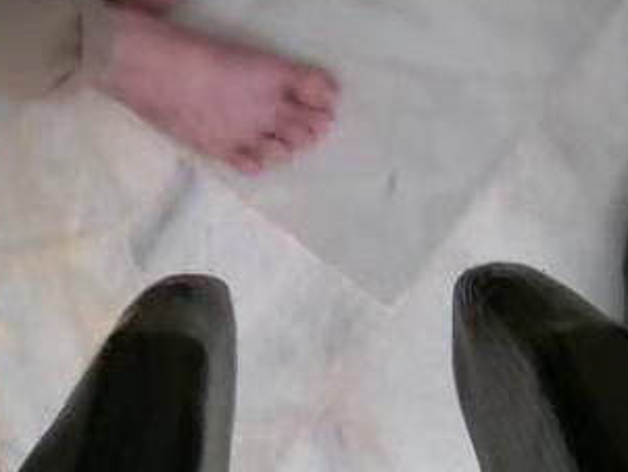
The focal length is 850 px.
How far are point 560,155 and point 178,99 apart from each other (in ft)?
0.960

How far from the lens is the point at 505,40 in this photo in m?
0.652

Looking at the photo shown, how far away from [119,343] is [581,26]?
0.630m

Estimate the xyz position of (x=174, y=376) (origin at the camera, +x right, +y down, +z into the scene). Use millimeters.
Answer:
(-12, 12, 72)

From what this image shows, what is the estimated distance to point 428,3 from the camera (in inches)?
26.05

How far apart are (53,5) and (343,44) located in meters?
0.227

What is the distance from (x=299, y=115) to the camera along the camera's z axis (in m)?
0.657

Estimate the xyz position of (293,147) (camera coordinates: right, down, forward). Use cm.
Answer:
(-1.7, -6.9, 66.3)

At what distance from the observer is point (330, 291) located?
0.671m

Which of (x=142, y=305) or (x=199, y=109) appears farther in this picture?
(x=199, y=109)

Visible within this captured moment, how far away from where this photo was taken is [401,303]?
66.1 cm

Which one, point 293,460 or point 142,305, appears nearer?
point 142,305

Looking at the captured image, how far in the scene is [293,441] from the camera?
67.7 cm

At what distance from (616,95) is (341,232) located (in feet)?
0.753

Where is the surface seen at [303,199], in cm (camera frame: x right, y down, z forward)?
(-0.9, -2.9, 67.6)

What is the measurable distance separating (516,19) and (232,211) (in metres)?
0.265

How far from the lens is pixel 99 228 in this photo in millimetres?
716

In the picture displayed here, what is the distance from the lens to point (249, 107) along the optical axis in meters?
0.652

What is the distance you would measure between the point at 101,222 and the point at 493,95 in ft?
1.103

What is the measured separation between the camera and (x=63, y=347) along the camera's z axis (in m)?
0.724
